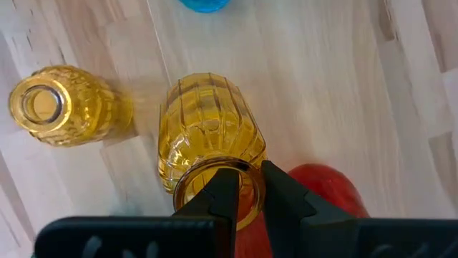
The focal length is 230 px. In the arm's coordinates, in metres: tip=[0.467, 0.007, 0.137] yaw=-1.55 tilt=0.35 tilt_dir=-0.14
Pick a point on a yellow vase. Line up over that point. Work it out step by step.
Yellow vase: at (210, 137)
Where the gripper would land: (251, 171)
Gap right in the image ≈ -0.019 m
Gap up in the image ≈ 0.016 m
Image right, in the arm's axes = (cos(yaw), sin(yaw)) = (cos(-1.55), sin(-1.55)) = (0.021, -1.000)
Image up, in the arm's axes = (-sin(yaw), cos(yaw)) = (1.000, 0.021)
Move = gap right * image right + gap up * image up = -0.019 * (0.021, -1.000) + 0.016 * (1.000, 0.021) = (0.016, 0.019) m
Goal = tip + move = (0.467, 0.007) + (0.016, 0.019) = (0.483, 0.026) m
Length of the move = sqrt(0.016^2 + 0.019^2) = 0.025 m
Lined up to begin with (within 0.02 m)? 0.025 >= 0.02, so no
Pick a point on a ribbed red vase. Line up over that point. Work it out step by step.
Ribbed red vase: at (318, 176)
Where the gripper would land: (251, 171)
Gap right in the image ≈ 0.063 m
Gap up in the image ≈ -0.018 m
Image right, in the arm's axes = (cos(yaw), sin(yaw)) = (cos(-1.55), sin(-1.55)) = (0.021, -1.000)
Image up, in the arm's axes = (-sin(yaw), cos(yaw)) = (1.000, 0.021)
Move = gap right * image right + gap up * image up = 0.063 * (0.021, -1.000) + (-0.018) * (1.000, 0.021) = (-0.017, -0.063) m
Goal = tip + move = (0.467, 0.007) + (-0.017, -0.063) = (0.450, -0.056) m
Length of the move = sqrt((-0.017)^2 + (-0.063)^2) = 0.065 m
Lined up to begin with (within 0.02 m)? 0.065 >= 0.02, so no
